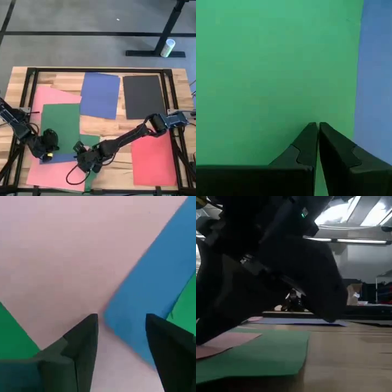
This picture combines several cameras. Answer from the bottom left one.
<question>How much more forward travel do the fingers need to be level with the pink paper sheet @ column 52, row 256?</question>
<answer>About 0.7 cm.</answer>
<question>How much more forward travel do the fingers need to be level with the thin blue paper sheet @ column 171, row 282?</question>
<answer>About 4.2 cm.</answer>
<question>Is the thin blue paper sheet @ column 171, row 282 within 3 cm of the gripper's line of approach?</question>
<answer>No.</answer>
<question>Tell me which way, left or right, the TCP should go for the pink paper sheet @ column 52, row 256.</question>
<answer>Left.</answer>
